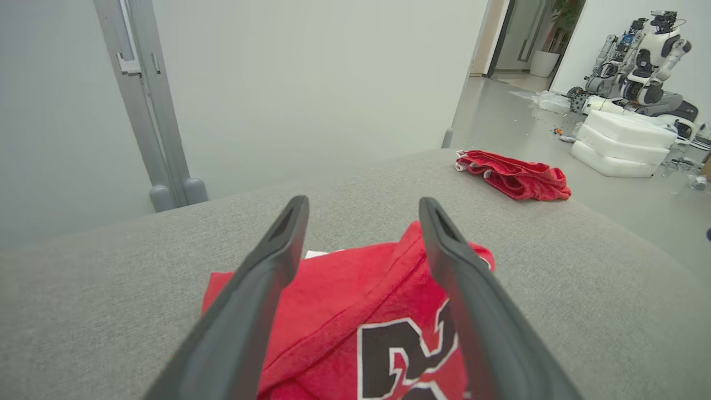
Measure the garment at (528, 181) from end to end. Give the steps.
Real size: about 20.3 cm
Endpoints: (455, 166), (570, 190)
Size in the image = sqrt((570 - 455)^2 + (190 - 166)^2) = 117 px
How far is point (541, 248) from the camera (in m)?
0.336
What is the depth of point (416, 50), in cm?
81.8
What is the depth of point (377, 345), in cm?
14.9
